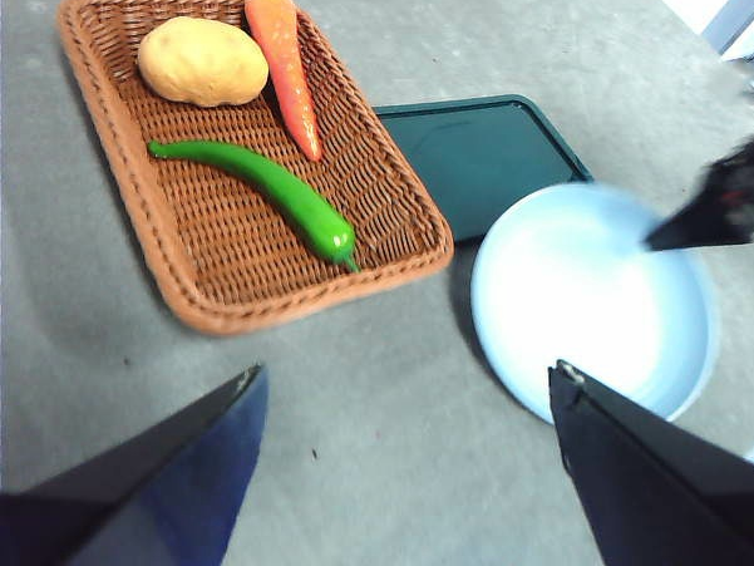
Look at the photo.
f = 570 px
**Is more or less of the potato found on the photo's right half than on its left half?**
Less

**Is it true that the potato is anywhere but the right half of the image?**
Yes

